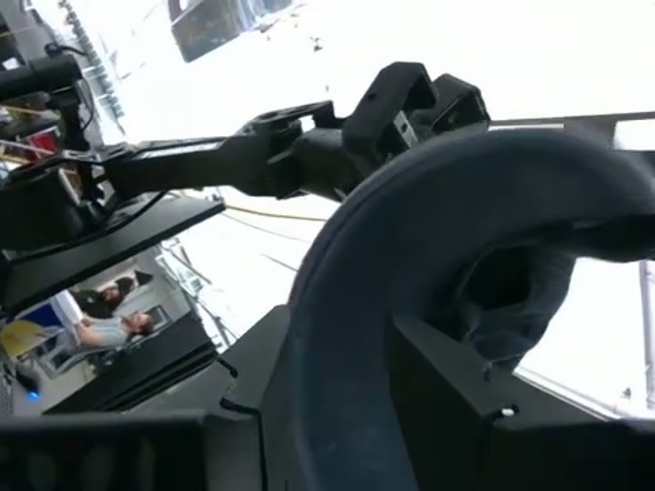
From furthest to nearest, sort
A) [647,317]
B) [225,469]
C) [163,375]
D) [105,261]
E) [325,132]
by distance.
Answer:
[163,375], [647,317], [105,261], [325,132], [225,469]

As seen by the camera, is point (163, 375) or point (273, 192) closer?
point (273, 192)

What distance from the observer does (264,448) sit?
64mm

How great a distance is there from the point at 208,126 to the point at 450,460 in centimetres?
360.0

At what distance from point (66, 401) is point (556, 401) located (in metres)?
4.207

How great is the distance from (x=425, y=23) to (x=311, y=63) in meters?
0.783

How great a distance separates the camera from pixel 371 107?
0.242m

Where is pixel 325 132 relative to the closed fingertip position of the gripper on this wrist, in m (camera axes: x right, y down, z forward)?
(-0.007, -0.113, 0.255)

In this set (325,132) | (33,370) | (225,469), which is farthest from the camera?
(33,370)

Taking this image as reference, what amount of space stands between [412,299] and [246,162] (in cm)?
29.7

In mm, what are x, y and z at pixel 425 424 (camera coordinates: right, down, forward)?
(18, 33, 82)

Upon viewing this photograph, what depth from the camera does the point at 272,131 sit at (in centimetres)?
38.0

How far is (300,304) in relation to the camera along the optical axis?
118 millimetres

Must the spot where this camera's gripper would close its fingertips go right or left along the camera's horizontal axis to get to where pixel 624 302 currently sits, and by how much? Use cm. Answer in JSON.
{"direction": "right", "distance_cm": 112.8}

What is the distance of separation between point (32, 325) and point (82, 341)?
2.797 m

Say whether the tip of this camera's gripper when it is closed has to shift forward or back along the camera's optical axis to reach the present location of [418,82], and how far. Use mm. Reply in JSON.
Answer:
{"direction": "forward", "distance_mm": 136}

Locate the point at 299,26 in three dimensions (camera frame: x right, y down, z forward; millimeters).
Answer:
(-152, -1164, 2345)

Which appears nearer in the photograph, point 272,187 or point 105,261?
point 272,187

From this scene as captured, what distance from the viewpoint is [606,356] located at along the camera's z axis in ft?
6.040

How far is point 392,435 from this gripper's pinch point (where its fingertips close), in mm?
46

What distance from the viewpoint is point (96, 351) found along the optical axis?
3684 millimetres

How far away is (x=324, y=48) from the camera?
2249mm

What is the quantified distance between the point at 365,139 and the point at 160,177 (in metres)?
0.279

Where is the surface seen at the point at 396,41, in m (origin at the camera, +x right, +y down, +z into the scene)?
(0.283, -0.847, 1.851)

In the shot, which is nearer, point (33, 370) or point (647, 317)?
point (33, 370)

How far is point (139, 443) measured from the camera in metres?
0.035

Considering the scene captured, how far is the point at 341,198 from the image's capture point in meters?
0.331
